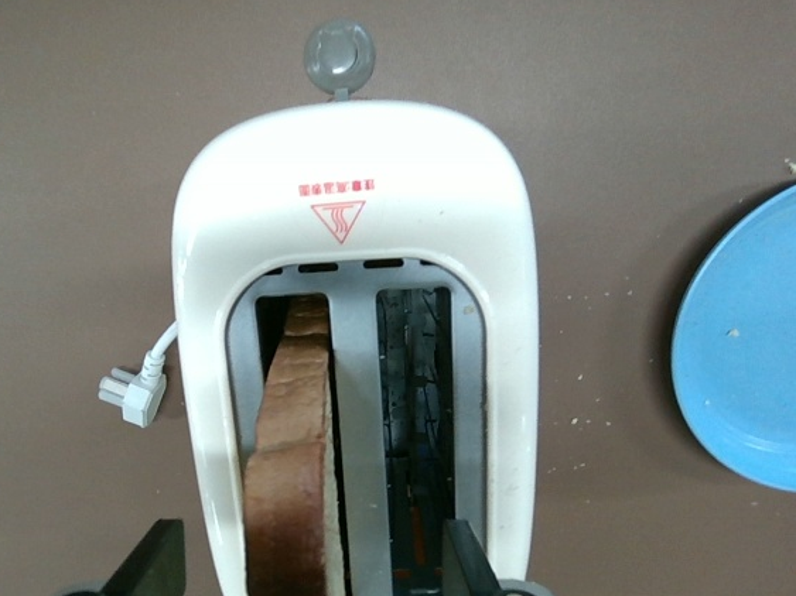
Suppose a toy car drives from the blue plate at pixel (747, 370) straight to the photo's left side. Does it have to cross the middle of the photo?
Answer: yes
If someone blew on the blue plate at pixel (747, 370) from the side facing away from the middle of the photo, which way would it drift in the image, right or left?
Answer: left
